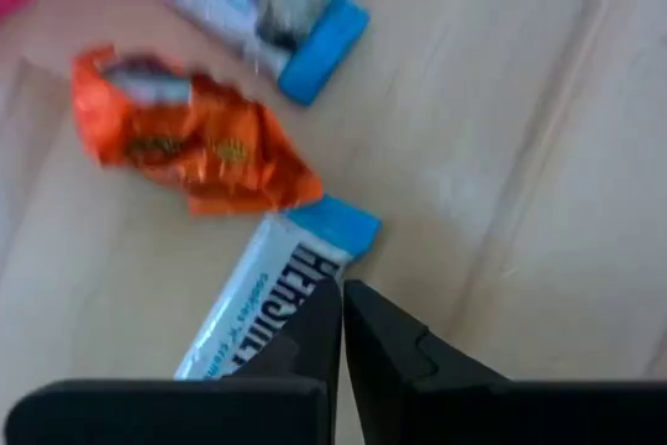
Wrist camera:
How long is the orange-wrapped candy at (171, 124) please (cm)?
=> I'd guess 7.1 centimeters.
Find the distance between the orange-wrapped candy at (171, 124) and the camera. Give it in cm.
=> Depth: 10.1 centimeters.
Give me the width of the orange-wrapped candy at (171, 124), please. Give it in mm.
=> It's about 30 millimeters across.
